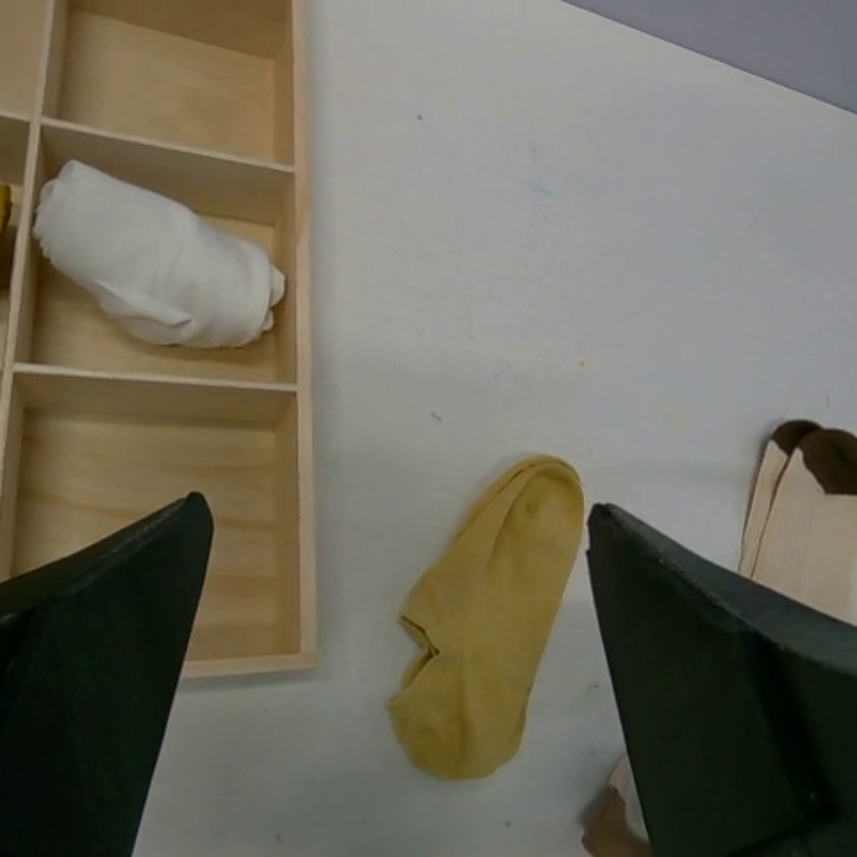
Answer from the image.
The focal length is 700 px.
If the arm on the image's right takes whichever of the two is further right, which does it take, the white roll seen at (x=179, y=281) or the beige sock seen at (x=786, y=438)?
The beige sock
Reading across the image the way English is read, which one comes earlier, the mustard sock seen at (x=481, y=611) or the white roll seen at (x=179, y=281)?
The white roll
To pan the camera from the mustard sock seen at (x=481, y=611) toward the beige sock seen at (x=786, y=438), which way should it turn, left or right?
Right
Moving straight at a fixed speed, which of the white roll seen at (x=179, y=281) or the beige sock seen at (x=786, y=438) would take the camera more seconds to touch?
The beige sock
Would the white roll seen at (x=179, y=281) have a bigger row number than the mustard sock seen at (x=481, y=611) in an image array where row 0 is the top?
No
